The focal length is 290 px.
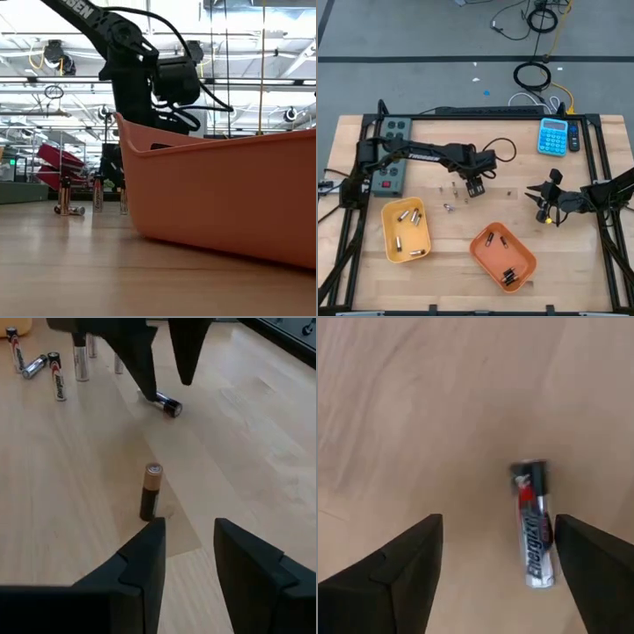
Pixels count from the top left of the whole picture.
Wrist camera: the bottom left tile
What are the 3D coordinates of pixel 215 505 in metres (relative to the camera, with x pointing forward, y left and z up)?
(0.202, -0.041, -0.021)

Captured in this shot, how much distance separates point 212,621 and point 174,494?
88 mm

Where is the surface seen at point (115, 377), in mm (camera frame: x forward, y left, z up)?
(325, 48, 111)

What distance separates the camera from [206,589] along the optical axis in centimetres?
15.6

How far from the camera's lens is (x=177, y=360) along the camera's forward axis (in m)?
0.29

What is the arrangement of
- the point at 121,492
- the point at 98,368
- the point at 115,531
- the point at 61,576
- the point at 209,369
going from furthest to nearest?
the point at 209,369
the point at 98,368
the point at 121,492
the point at 115,531
the point at 61,576

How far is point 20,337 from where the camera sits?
1.237 ft

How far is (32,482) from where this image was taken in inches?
7.85

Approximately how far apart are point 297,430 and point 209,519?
0.525 feet

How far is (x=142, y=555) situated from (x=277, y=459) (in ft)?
0.68

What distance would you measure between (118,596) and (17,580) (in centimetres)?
13.4

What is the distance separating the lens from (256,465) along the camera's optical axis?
0.784 ft

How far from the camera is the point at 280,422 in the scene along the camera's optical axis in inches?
11.62

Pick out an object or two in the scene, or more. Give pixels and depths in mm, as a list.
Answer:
- brown-topped battery (151, 491): 167 mm

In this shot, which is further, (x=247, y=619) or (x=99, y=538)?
(x=99, y=538)

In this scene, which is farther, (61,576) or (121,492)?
(121,492)

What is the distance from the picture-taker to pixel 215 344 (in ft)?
1.46

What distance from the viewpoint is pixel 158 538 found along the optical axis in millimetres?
85
